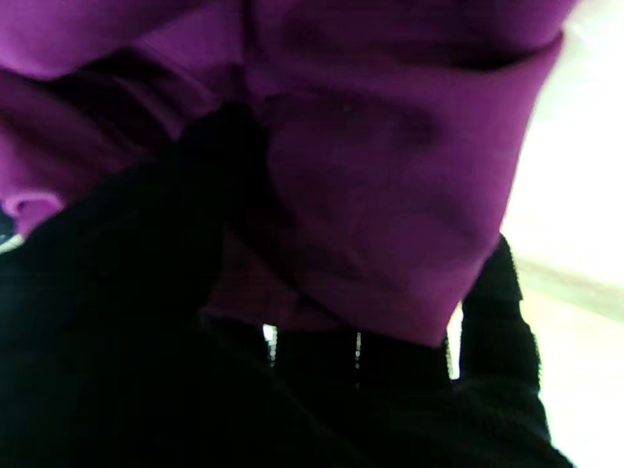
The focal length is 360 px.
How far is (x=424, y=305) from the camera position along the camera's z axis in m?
0.10

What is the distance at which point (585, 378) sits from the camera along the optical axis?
1.327 feet

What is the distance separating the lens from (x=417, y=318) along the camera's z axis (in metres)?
0.10

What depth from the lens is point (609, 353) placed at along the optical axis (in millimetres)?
396

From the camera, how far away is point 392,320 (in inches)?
4.12

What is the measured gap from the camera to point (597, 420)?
397 mm

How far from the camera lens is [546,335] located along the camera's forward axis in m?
0.42
